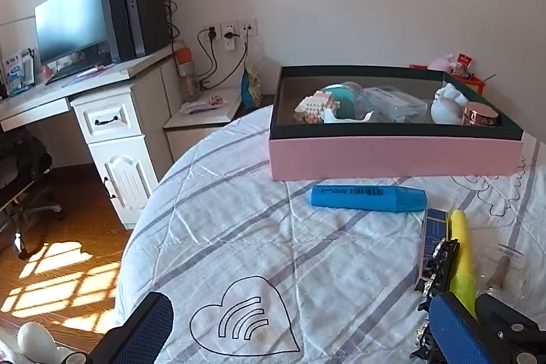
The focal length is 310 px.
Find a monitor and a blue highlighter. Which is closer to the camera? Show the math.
Monitor: pixel (69, 20), depth ≈ 101.1 cm
Blue highlighter: pixel (354, 197), depth ≈ 26.3 cm
Compare the depths: 26.3 < 101.1
Closer to the camera: blue highlighter
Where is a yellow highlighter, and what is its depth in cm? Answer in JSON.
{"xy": [462, 274], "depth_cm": 17.8}
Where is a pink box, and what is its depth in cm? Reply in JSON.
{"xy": [303, 151], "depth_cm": 29.2}
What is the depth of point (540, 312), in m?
0.17
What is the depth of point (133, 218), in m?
1.28
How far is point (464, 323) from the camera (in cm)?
8.5
